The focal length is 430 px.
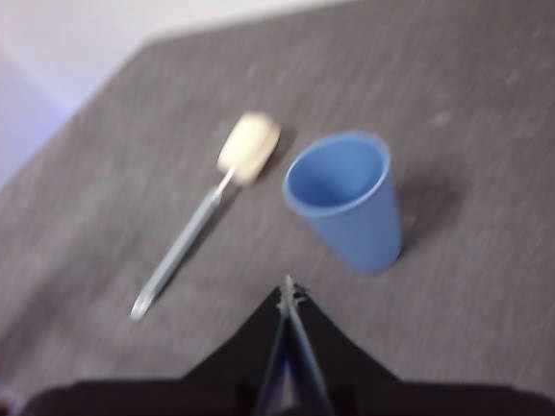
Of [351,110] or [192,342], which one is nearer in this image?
[192,342]

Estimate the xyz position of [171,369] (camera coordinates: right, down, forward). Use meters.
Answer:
(-0.099, 0.151, 0.408)

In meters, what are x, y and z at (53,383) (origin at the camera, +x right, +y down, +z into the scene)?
(-0.233, 0.183, 0.457)

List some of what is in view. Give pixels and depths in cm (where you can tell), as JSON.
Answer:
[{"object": "cup", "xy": [346, 198]}, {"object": "brush", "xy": [208, 204], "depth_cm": 52.1}]

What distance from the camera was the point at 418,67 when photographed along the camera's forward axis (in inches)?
21.17

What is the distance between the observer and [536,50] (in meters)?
0.471

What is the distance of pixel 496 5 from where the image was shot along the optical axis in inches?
21.68

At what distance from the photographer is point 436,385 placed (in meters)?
0.058

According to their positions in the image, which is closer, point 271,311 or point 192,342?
point 271,311

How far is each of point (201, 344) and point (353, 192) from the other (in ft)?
0.662

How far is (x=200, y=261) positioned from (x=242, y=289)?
0.075 meters

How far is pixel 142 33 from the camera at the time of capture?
1.021 metres

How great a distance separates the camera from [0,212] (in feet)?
2.488

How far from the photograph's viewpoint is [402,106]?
0.506m

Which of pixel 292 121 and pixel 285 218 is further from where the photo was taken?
pixel 292 121

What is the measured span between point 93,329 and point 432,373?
35.9 cm

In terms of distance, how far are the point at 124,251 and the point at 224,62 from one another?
0.394m

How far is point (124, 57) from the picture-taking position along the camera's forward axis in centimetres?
111.3
